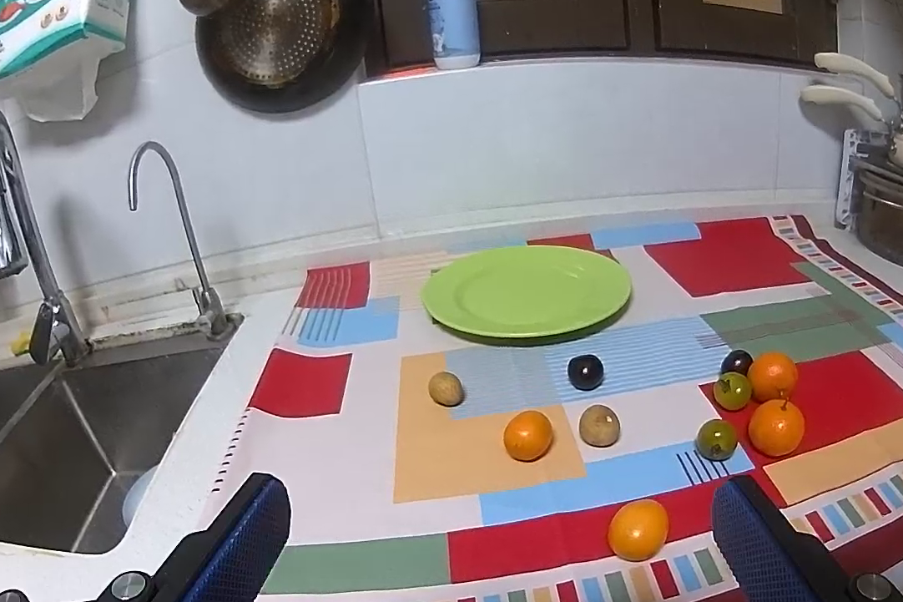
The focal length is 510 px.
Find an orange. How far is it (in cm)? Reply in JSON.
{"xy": [527, 434], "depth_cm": 32.9}
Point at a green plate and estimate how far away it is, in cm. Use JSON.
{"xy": [532, 290], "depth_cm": 55.3}
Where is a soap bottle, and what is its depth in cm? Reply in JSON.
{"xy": [453, 12], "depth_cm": 52.7}
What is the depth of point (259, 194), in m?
0.600
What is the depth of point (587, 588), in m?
0.245
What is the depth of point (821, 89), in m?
0.566
